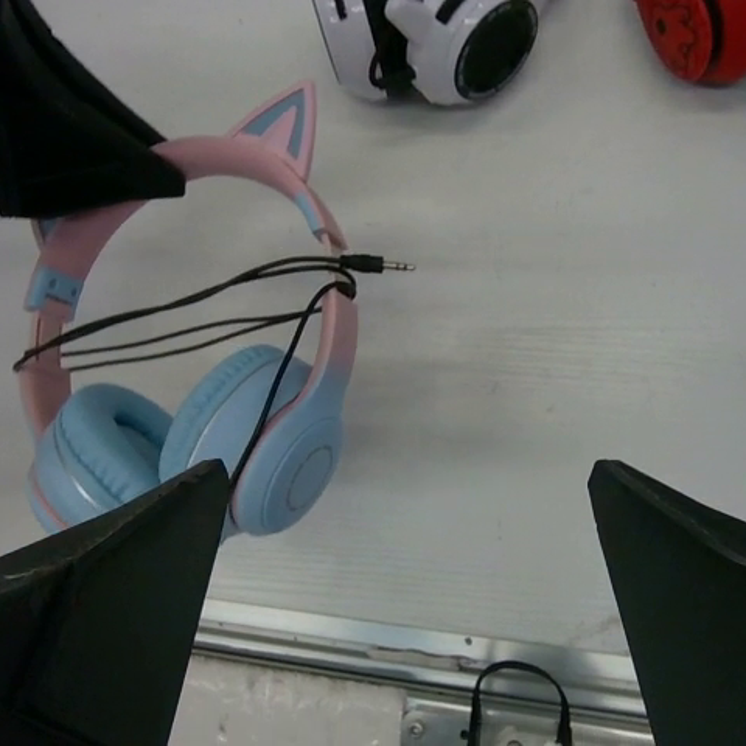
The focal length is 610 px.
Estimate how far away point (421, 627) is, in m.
0.396
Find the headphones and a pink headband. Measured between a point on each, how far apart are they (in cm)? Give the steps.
Headphones: pixel (449, 50), depth ≈ 36.0 cm
Pink headband: pixel (268, 151), depth ≈ 29.1 cm
Difference in the image plane ≈ 12.5 cm
Depth difference = 36.0 - 29.1 = 6.9 cm
Total distance = √(difference in the image plane² + depth difference²) = √(12.5² + 6.9²) = 14.3 cm
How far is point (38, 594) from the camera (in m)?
0.075
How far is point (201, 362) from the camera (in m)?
0.450
